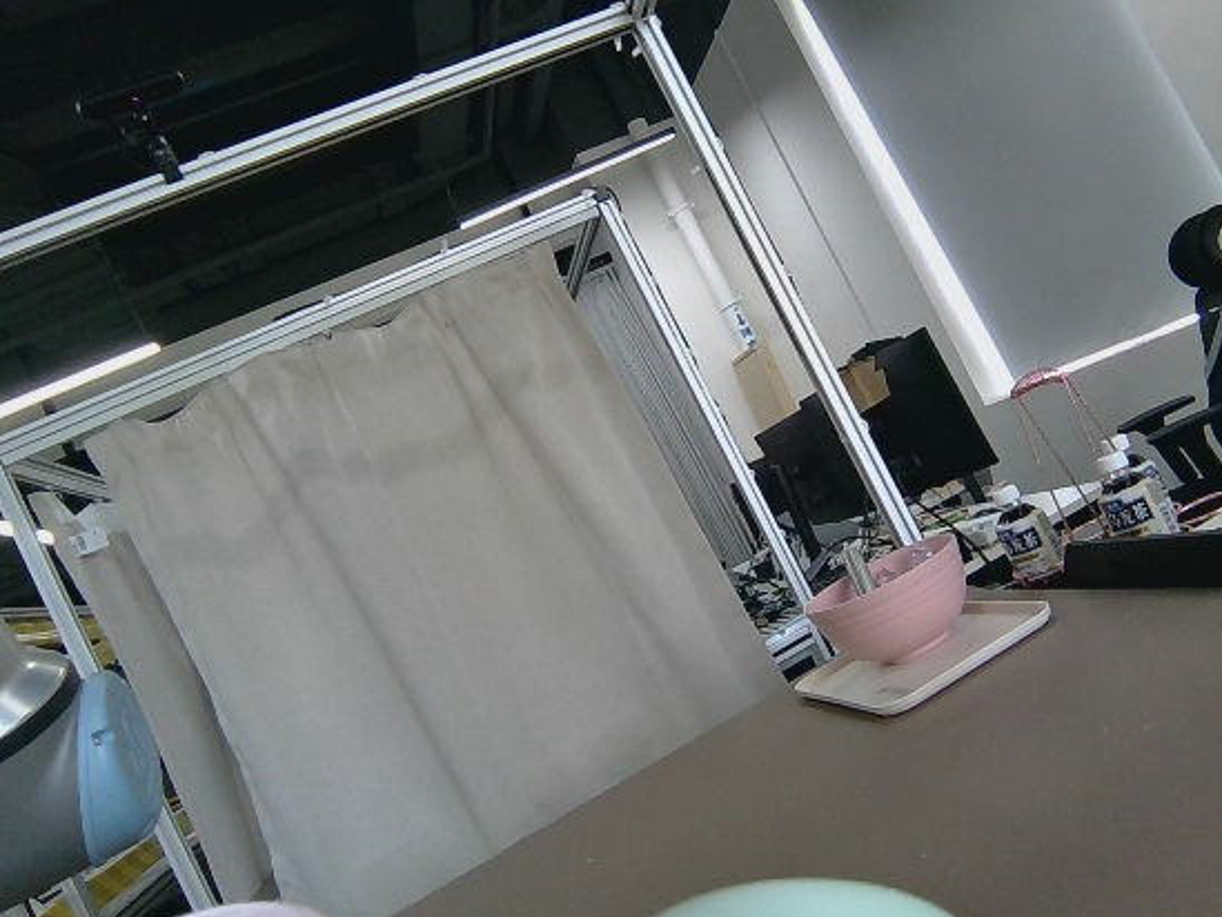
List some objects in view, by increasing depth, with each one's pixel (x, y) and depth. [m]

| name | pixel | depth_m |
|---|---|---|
| clear plastic bottle | [1134, 501] | 1.057 |
| beige tray | [982, 630] | 1.091 |
| pink bowl | [915, 602] | 1.095 |
| clear plastic bottle | [1029, 539] | 1.194 |
| black camera | [127, 114] | 1.197 |
| beige curtain | [152, 655] | 1.814 |

